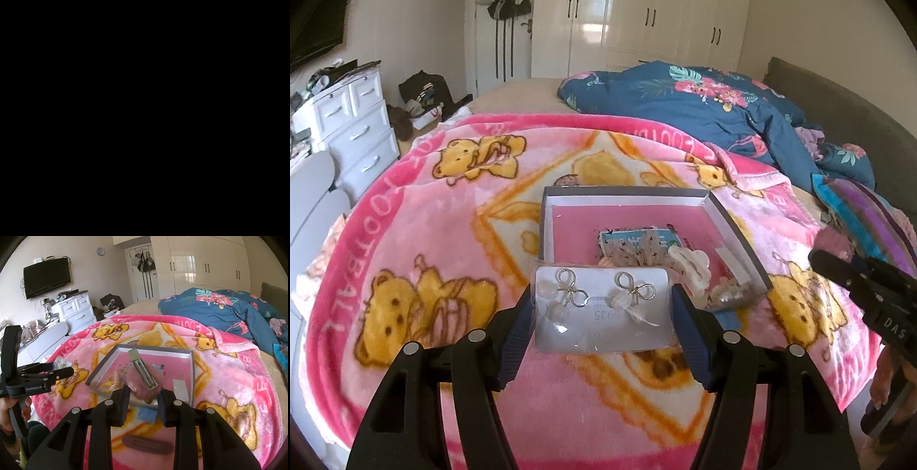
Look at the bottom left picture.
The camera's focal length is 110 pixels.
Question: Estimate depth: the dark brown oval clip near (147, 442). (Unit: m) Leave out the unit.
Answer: 0.174

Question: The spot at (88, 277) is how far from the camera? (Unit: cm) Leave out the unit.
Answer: 152.8

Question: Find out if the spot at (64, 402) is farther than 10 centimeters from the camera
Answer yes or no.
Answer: Yes

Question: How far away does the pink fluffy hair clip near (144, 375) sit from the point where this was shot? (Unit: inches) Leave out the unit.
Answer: 4.0

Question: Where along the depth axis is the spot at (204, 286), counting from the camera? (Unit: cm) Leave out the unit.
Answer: 185.4

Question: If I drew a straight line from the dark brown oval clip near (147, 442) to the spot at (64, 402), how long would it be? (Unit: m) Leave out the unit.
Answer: 0.280

